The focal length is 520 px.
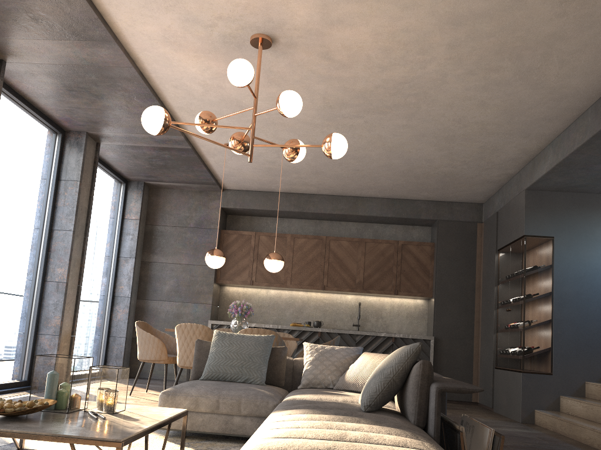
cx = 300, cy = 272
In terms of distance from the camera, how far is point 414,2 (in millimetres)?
3491

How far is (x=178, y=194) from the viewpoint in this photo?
8308 mm

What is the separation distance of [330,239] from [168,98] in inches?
146

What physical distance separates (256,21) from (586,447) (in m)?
4.48

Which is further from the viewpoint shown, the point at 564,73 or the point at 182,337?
the point at 182,337

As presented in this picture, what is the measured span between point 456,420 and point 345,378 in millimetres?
2287

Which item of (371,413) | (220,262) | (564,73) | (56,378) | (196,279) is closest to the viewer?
(56,378)

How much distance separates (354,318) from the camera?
836 centimetres

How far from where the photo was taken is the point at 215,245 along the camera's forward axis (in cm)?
815

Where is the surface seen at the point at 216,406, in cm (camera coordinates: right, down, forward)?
(-58, 92, 354)

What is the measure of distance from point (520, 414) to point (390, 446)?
457 cm

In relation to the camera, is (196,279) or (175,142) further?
(196,279)

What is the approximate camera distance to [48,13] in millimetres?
3837

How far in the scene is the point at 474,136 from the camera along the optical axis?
5577 millimetres

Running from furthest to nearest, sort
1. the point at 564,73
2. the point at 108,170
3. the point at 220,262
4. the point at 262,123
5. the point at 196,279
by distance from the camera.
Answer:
1. the point at 196,279
2. the point at 108,170
3. the point at 220,262
4. the point at 262,123
5. the point at 564,73

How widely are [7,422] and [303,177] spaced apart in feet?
18.8

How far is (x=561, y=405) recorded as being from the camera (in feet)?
19.3

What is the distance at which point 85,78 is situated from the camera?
4.82 meters

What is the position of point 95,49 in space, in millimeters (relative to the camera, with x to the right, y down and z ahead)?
(-1693, -1848, 4290)

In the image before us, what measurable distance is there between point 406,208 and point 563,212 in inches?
94.6

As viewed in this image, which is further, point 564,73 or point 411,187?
point 411,187

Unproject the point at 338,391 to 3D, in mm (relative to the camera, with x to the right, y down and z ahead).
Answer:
(289, 908, 3961)

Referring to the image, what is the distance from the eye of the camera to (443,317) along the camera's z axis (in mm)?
7783
